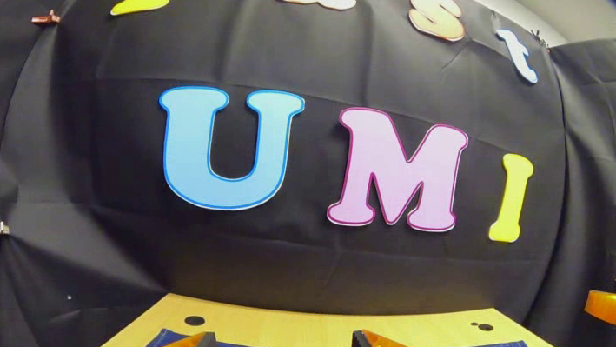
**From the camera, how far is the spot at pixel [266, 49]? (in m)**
0.606 meters

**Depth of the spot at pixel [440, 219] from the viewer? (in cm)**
67.4 centimeters

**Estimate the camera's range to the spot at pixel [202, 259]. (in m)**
0.638 meters

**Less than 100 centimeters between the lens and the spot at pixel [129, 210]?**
yes

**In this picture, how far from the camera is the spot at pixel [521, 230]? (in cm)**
72.8 centimeters

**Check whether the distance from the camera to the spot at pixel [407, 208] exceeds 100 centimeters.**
no

